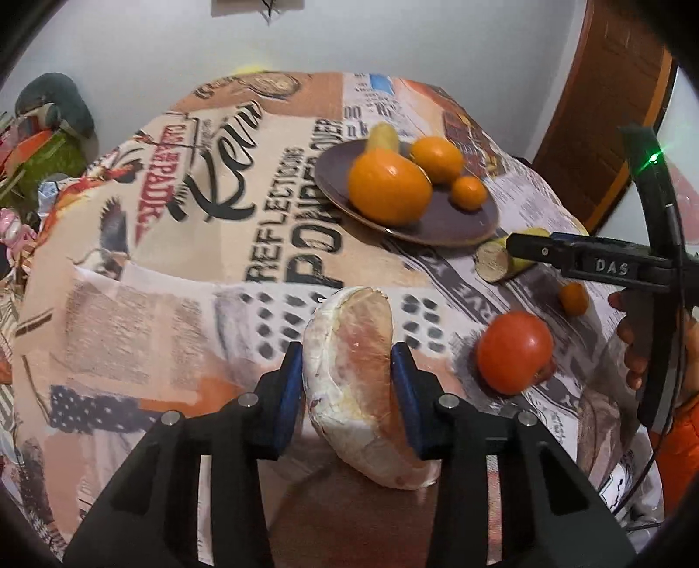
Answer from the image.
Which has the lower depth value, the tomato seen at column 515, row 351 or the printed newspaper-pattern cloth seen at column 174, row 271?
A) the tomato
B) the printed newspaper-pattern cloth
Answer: A)
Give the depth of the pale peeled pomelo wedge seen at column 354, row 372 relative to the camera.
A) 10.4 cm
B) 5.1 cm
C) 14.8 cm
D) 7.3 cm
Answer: A)
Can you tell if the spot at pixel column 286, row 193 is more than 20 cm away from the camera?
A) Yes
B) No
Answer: A)
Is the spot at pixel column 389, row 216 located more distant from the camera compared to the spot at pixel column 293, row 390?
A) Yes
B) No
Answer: A)
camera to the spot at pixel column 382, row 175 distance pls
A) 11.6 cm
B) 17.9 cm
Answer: B)
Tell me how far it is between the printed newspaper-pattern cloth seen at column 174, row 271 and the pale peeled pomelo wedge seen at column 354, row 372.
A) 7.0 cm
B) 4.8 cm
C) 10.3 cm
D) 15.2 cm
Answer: D)
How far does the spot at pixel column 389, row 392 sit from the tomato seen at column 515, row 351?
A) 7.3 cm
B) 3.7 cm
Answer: A)
